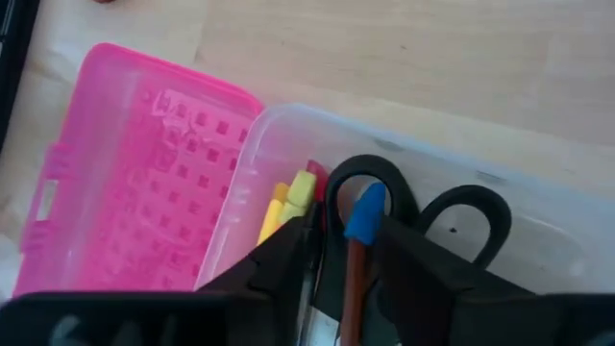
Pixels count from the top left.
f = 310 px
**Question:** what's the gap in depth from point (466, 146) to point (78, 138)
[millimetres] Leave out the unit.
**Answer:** 84

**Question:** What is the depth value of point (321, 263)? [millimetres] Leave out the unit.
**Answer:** 123

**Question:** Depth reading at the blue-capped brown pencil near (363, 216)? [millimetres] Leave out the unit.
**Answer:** 114

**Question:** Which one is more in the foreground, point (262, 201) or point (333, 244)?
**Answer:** point (333, 244)

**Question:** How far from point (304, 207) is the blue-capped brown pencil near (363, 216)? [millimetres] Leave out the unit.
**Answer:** 25

